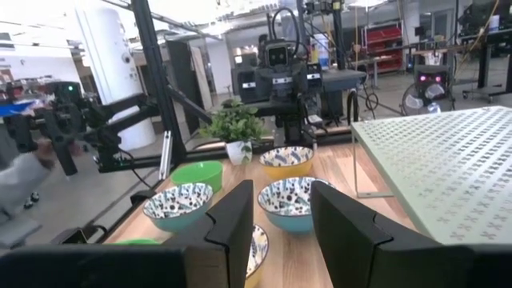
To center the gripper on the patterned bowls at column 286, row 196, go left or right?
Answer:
Right, I think.
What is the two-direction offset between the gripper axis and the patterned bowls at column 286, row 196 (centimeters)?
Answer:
Move 3.9 centimeters right and 18.2 centimeters down.
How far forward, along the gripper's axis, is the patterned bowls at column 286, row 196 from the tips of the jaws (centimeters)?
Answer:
Roughly 29.7 centimeters.
